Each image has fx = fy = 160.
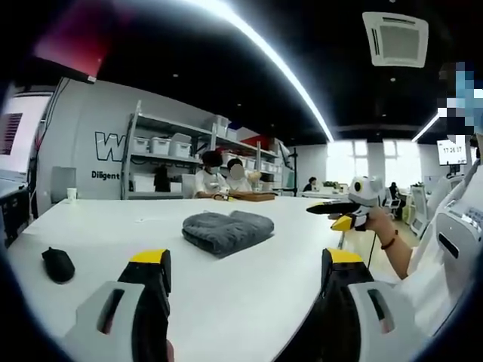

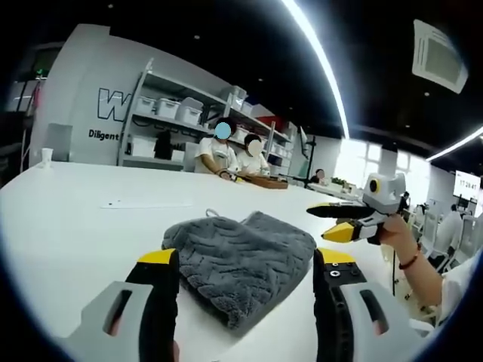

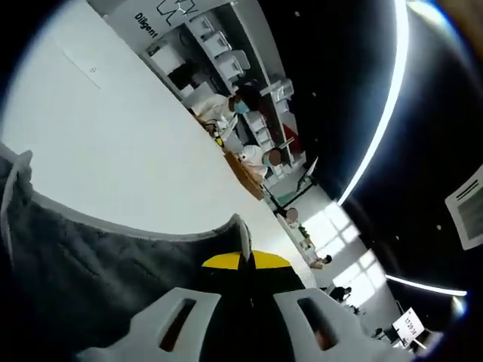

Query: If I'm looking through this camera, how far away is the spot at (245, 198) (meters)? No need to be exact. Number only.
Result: 0.7
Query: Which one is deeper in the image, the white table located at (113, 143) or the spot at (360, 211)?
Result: spot at (360, 211)
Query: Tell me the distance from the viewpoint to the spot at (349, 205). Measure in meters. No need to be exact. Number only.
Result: 4.4
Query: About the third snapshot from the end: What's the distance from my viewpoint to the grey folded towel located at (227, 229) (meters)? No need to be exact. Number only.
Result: 0.4
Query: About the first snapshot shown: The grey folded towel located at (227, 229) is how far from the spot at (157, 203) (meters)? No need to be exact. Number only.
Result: 0.8
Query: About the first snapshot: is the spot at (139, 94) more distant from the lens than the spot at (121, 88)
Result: Yes.
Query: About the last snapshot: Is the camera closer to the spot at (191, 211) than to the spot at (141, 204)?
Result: No.
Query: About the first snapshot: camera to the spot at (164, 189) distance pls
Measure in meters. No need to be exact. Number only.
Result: 2.4
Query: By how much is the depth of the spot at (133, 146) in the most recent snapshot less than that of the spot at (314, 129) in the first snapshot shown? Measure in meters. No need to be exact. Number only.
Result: 4.5
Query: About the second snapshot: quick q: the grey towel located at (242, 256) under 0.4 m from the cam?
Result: Yes.
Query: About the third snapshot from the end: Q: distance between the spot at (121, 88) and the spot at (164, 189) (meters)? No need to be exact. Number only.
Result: 2.1
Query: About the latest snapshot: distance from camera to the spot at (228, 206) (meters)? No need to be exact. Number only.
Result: 0.4
